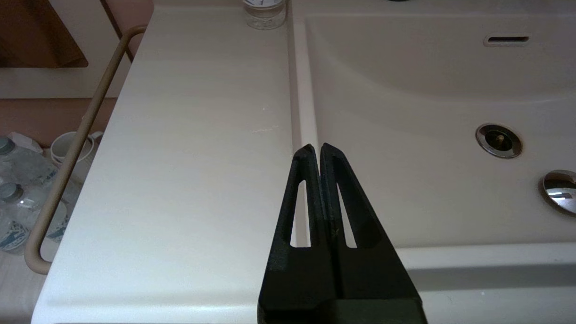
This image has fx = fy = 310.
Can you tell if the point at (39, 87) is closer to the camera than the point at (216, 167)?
No.
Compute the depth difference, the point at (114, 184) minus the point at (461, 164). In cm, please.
Approx. -13.1 cm.
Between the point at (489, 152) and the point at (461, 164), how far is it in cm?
Approx. 5.6 cm.
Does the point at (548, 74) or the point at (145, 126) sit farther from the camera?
The point at (548, 74).
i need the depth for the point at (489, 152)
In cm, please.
Approx. 43.7 cm.
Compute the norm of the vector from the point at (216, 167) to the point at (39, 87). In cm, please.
Approx. 53.0 cm.
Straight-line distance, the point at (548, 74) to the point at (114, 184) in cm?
Approx. 61.5 cm.
